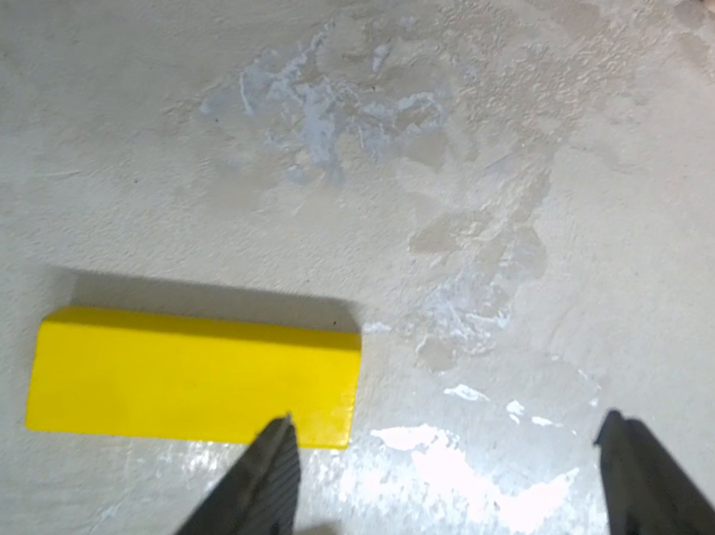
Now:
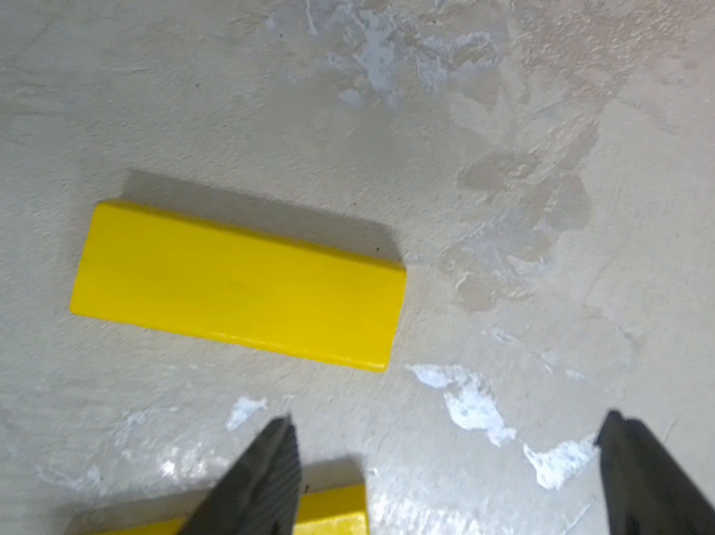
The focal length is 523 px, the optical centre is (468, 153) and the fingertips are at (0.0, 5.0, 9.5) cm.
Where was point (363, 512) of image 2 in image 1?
out of view
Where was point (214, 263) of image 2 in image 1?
[169, 362]
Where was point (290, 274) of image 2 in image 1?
[247, 363]
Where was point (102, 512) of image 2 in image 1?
out of view
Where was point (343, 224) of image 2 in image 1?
[298, 302]
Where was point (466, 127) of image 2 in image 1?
[415, 191]
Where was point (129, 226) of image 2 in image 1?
[77, 339]
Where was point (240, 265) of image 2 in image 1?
[195, 361]
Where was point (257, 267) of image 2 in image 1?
[213, 362]
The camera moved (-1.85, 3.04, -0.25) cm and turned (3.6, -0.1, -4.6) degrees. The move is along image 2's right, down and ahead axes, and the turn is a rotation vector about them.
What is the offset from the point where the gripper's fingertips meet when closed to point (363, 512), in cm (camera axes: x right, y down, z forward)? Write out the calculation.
Same point in image 1: out of view, so can't triangulate
Depth: about 15.9 cm
Right of the camera: about -3.2 cm
Down from the camera: about 10.3 cm
Offset = (right, down, depth) - fingertips = (-3.2, 10.3, 15.9) - (0.0, 5.0, 9.5) = (-3.2, 5.3, 6.4) cm
Between the fingers? no
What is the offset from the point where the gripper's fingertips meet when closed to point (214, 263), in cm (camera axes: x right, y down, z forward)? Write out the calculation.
Same point in image 1: (169, 362)
Lens distortion: small
Corrected for the turn = (169, 362) rotated by (-3.6, 0.1, 4.6) degrees = (145, 375)
Disparity in y = 375 - 263 = 112 px
Pixels from centre = 375 - 153 = 222 px
Depth = (focal length * move down - pixels from centre * move ahead) / disparity = (523 * 3.04 - 222 * (-0.25)) / 112 = (1589.92 - (-55.5)) / 112 = 1645.42 / 112 = 14.7 cm
Right of the camera: about -7.1 cm
Down from the camera: about 2.9 cm
Offset = (right, down, depth) - fingertips = (-7.1, 2.9, 14.7) - (0.0, 5.0, 9.5) = (-7.1, -2.1, 5.2) cm
Between the fingers? no
